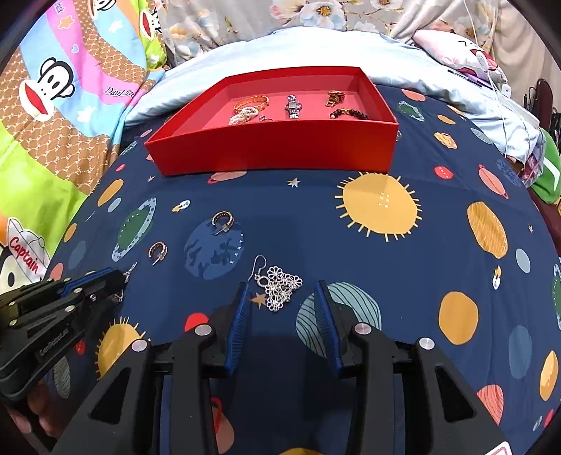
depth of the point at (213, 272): 6in
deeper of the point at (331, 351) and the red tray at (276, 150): the red tray at (276, 150)
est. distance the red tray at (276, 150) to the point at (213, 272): 4in
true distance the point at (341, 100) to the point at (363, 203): 9in
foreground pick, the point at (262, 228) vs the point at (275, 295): the point at (275, 295)
